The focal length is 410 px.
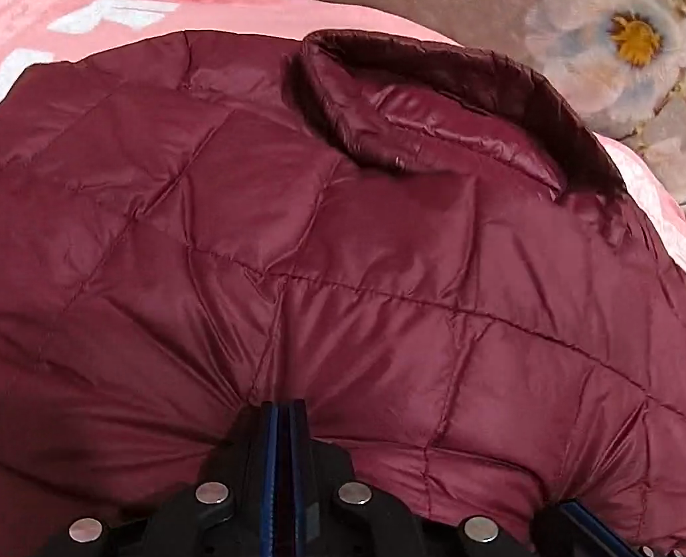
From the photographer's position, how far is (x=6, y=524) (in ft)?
0.215

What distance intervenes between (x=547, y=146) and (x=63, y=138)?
0.301 metres

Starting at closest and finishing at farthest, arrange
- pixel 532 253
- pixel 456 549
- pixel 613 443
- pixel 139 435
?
pixel 456 549 → pixel 139 435 → pixel 613 443 → pixel 532 253

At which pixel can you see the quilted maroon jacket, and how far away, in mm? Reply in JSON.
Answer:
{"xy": [256, 249], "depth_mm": 139}

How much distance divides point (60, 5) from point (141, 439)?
38.0cm

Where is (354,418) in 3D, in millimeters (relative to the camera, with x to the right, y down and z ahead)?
(4, 40, 113)

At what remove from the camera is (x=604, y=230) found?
0.221m

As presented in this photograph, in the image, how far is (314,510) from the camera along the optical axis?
69 mm

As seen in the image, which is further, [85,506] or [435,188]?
[435,188]

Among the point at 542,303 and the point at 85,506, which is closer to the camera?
the point at 85,506

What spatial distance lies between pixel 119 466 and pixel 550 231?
0.188m

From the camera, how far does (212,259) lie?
0.132m

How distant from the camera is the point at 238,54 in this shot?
0.694ft

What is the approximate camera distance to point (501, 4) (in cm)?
31.5

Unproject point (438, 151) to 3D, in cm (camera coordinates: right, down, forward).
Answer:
(5.8, -7.5, 22.8)

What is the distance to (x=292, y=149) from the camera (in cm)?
18.2

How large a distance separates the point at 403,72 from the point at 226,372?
0.727 feet

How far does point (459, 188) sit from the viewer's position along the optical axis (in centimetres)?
17.4
